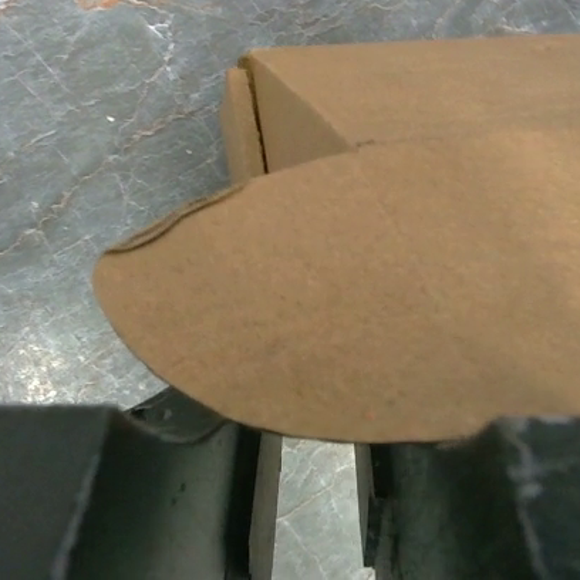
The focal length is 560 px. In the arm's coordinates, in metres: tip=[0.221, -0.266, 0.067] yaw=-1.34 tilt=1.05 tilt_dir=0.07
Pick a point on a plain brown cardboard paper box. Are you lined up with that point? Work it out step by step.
Plain brown cardboard paper box: at (489, 228)
Where the gripper would land if lowered straight down: (317, 313)
Offset right in the picture ≈ 0.003 m
Offset up in the picture ≈ 0.009 m
Picture right, in the arm's axes = (cos(yaw), sin(yaw)) = (cos(-1.34), sin(-1.34)) = (0.229, -0.973)
Picture up, in the arm's axes = (-sin(yaw), cos(yaw)) = (0.973, 0.229)
Move = offset right · picture right + offset up · picture up = 0.003 · (0.229, -0.973) + 0.009 · (0.973, 0.229) = (0.009, -0.001) m
Target = tip + move = (0.221, -0.266) + (0.009, -0.001) = (0.230, -0.267) m
Distance to move = √(0.009² + (-0.001)²) = 0.009 m
Lined up (within 0.02 m)? 0.009 < 0.02, so yes
